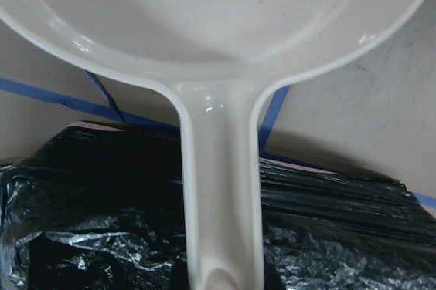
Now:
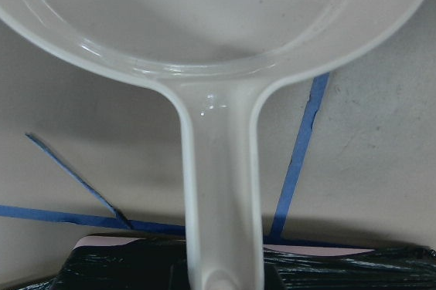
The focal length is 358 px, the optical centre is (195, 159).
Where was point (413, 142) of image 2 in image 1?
[400, 70]
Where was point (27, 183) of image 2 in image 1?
[26, 56]
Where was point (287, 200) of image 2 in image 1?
[274, 114]
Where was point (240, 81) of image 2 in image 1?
moved
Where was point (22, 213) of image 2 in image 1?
[16, 88]
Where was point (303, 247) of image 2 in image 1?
[283, 162]
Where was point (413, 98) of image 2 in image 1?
[408, 24]
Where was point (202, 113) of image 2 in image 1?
moved
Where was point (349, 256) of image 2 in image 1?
[325, 173]
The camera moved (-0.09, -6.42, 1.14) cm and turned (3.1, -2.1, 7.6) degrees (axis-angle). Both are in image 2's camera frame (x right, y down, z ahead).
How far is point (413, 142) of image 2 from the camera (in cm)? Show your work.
In image 1: (400, 70)
Lens distortion: small
With the camera's turn undone = (400, 70) rotated by (-3.1, 2.1, -7.6) degrees = (402, 61)
Disparity in y = 61 − 142 = -81 px
Pixels from centre = 61 − 159 = -98 px
Depth = (focal length × move down − pixels from centre × move ahead) / disparity = (358 × (-6.42) − (-98) × 1.14) / (-81) = (-2298.36 − (-111.72)) / (-81) = -2186.64 / (-81) = 27.0 cm
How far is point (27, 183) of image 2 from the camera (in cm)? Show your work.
In image 1: (26, 56)
Lens distortion: small
With the camera's turn undone = (26, 56) rotated by (-3.1, 2.1, -7.6) degrees = (33, 100)
Disparity in y = 100 − 183 = -83 px
Pixels from centre = 100 − 159 = -59 px
Depth = (focal length × move down − pixels from centre × move ahead) / disparity = (358 × (-6.42) − (-59) × 1.14) / (-83) = (-2298.36 − (-67.26)) / (-83) = -2231.1 / (-83) = 26.9 cm
